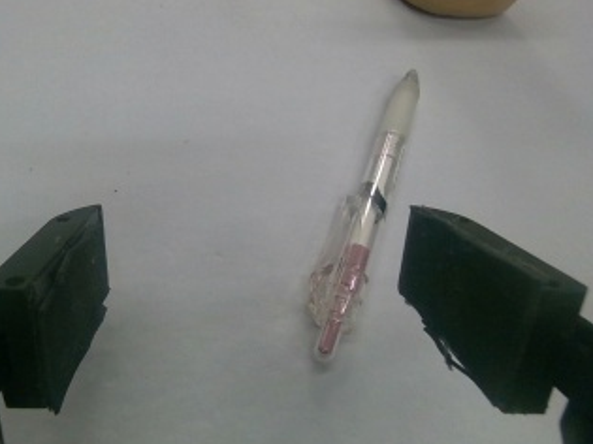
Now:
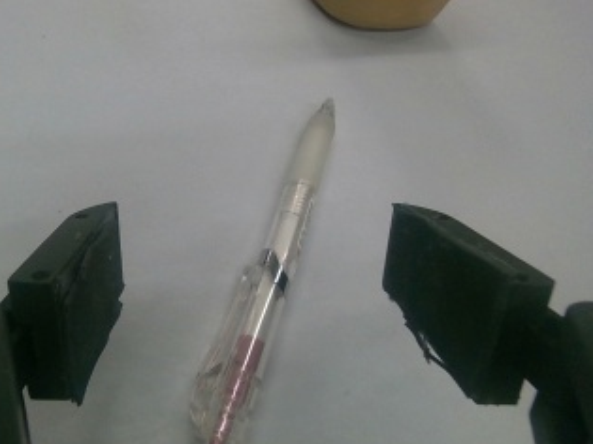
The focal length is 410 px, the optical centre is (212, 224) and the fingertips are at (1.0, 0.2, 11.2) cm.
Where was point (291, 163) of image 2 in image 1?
[379, 122]
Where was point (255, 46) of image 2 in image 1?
[343, 24]
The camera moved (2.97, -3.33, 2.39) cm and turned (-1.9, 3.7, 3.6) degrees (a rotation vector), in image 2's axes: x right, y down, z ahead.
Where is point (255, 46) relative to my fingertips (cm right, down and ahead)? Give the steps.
In image 1: (343, 24)
Lens distortion: small
Corrected for the turn = (343, 24) rotated by (1.9, -3.7, -3.6) degrees = (303, 4)
Parallax in x = 303 - 255 = 48 px
Pixels from centre = 303 - 212 = 91 px
Depth = (focal length * move right - pixels from centre * move ahead) / parallax = (410 * 2.97 - 91 * 2.39) / 48 = (1217.7 - 217.49) / 48 = 1000.21 / 48 = 20.8 cm
Right of the camera = (x - centre x) * depth / focal length = (255 - 212) * 20.8 / 410 = 2.2 cm
Down from the camera = (y - centre y) * depth / focal length = (46 - 224) * 20.8 / 410 = -9.0 cm
Offset = (right, down, depth) - fingertips = (2.2, -9.0, 20.8) - (1.0, 0.2, 11.2) = (1.2, -9.2, 9.6) cm
Between the fingers? no
